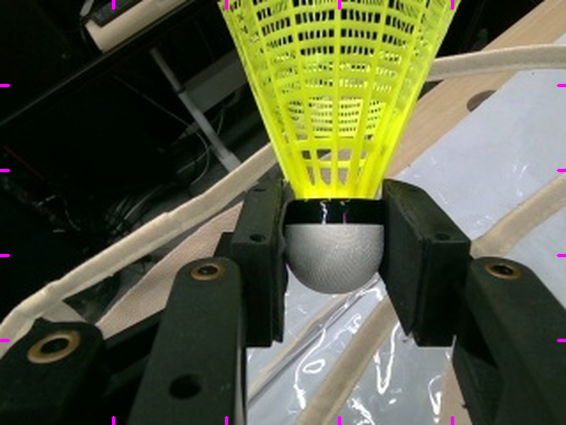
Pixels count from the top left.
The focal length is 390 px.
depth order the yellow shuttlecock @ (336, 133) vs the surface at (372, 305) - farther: the surface at (372, 305)
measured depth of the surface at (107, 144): 158.7 cm
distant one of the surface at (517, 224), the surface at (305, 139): the surface at (517, 224)
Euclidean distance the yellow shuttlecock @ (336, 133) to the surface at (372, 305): 27.8 cm
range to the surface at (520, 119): 39.2 cm
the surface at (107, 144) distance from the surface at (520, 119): 154.1 cm
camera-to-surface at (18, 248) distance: 140.3 cm
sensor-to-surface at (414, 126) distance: 46.6 cm
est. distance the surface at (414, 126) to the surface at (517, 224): 37.1 cm
